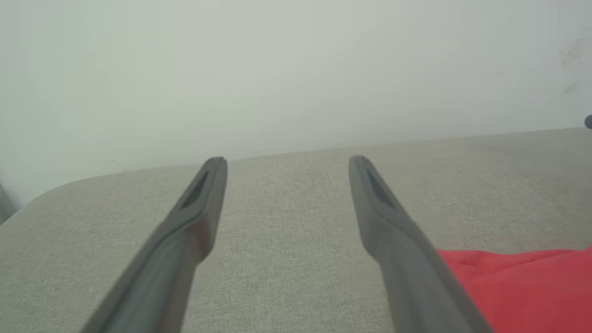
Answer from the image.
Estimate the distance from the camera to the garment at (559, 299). 8.0 inches
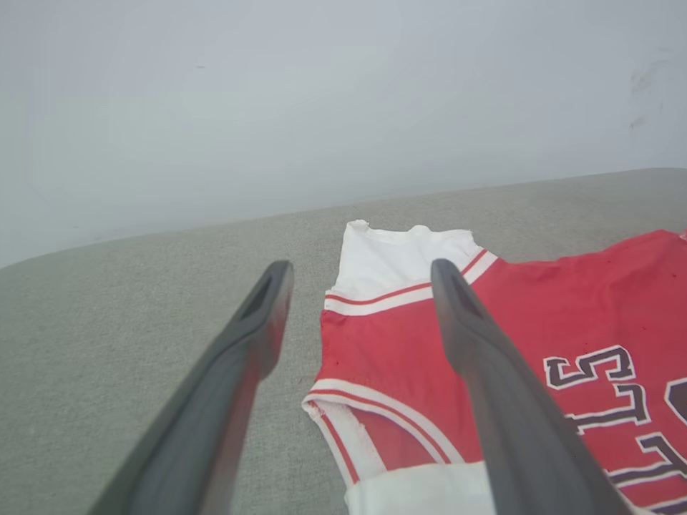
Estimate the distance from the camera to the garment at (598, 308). 10.5 inches
